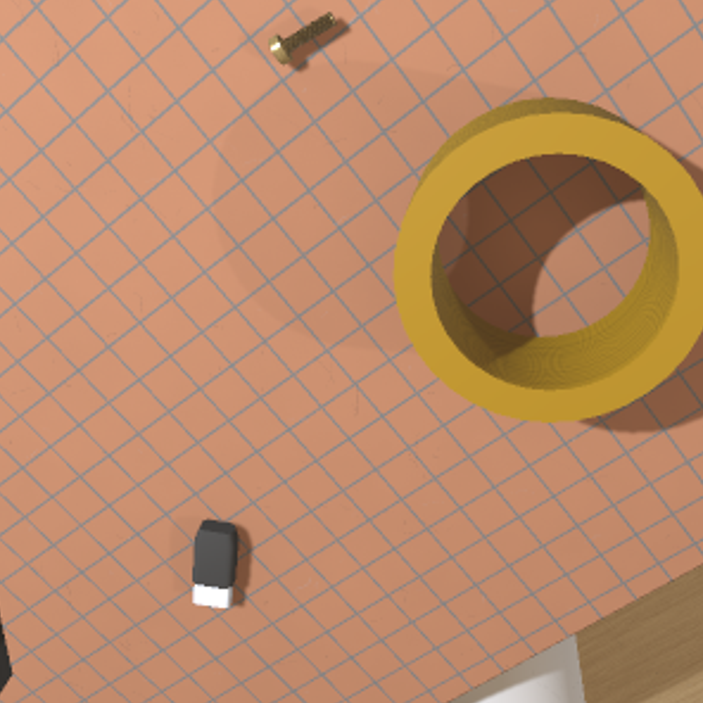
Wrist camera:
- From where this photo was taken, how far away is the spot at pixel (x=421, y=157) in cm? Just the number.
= 28.8
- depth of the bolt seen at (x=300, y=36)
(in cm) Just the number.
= 27.2
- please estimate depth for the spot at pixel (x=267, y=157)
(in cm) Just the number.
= 29.7
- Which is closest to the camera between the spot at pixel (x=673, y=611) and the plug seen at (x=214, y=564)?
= plug seen at (x=214, y=564)
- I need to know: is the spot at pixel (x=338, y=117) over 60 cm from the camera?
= no
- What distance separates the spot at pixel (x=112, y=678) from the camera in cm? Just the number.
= 40.1
